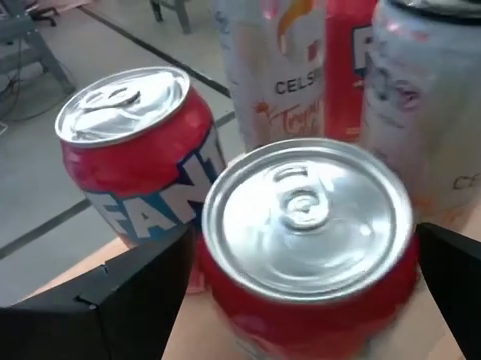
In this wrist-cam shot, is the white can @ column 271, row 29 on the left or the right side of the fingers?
Left.
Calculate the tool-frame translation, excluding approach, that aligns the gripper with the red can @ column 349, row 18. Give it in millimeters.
Right by 34 mm and up by 84 mm.
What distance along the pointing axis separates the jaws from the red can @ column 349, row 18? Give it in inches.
5.2 in.
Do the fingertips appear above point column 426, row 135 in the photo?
No.
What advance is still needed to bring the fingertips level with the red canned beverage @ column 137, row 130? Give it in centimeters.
2.1 cm.
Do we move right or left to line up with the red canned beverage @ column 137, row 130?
Left.
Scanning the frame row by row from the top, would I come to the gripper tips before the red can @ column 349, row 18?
No.
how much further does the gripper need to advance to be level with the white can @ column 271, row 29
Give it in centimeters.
6.6 cm.
